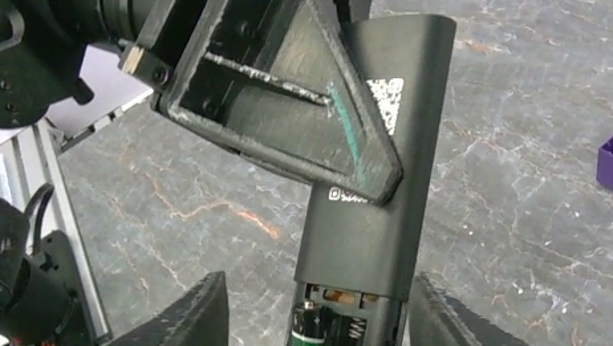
[request] I'm wondering how far the spot at <560, 39> is from the spot at <405, 289>. In mm, please.
[reply] 445 mm.
[request] What depth does the camera see the spot at <101, 169> at? In mm, please.
[reply] 637 mm.
[request] Could you figure out which of the spot at <488, 292> and the spot at <353, 215> is farther away?
[reply] The spot at <488, 292>.
[request] Need the closer of the spot at <451, 271> and the spot at <405, 289> to the camera.
[reply] The spot at <405, 289>.
[request] The spot at <560, 39> is how far from the camera? In mm, please.
[reply] 527 mm.
[request] What's the range from the camera to the spot at <293, 199>? In mm, please.
[reply] 515 mm.
